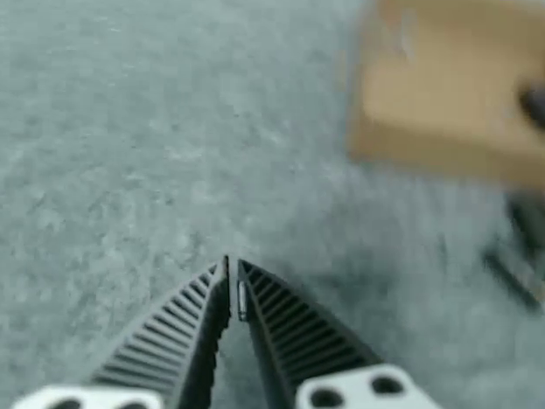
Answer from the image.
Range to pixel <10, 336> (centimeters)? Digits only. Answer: 16.3
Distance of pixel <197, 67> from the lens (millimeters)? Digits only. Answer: 237
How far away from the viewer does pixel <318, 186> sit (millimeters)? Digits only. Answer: 201
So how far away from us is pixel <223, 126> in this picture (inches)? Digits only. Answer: 8.5
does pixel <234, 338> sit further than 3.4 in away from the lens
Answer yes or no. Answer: Yes.
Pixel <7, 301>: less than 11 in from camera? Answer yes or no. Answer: Yes.
